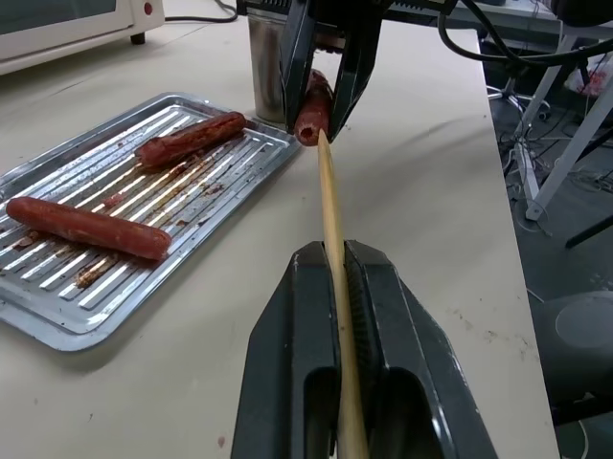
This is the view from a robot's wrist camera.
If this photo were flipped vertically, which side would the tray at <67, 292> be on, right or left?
left
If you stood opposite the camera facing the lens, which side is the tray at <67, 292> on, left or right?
right
